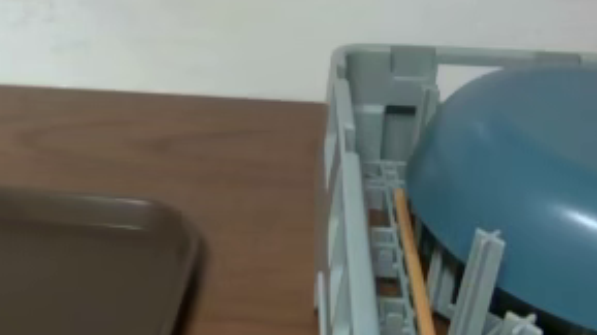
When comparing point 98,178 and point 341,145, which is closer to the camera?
point 341,145

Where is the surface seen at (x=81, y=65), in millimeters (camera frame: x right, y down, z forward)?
(-206, -97, 624)

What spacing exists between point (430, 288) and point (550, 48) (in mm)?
326

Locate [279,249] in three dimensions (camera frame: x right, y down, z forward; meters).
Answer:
(-0.012, 0.052, 0.422)

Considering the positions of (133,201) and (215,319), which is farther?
(133,201)

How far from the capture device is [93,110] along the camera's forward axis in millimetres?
592

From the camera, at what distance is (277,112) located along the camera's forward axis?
60.7 centimetres

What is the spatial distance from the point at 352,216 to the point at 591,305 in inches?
4.09

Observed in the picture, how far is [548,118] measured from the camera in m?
0.338

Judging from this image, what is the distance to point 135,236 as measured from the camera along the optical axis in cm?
41.7

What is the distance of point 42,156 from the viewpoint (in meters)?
0.512

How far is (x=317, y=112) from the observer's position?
0.611 meters

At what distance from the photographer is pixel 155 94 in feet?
2.074

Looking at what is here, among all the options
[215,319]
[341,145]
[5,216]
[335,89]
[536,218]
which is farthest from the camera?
[5,216]

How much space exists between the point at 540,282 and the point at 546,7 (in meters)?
0.361

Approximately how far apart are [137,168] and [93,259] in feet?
0.400

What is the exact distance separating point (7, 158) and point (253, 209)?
0.203 meters

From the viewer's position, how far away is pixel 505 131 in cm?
32.6

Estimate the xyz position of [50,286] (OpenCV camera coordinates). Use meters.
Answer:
(-0.142, 0.068, 0.370)

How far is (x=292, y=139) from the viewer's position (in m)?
0.561

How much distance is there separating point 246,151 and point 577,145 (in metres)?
0.279

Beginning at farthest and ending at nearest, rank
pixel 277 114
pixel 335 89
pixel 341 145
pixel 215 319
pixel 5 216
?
pixel 277 114 > pixel 5 216 > pixel 335 89 > pixel 215 319 > pixel 341 145
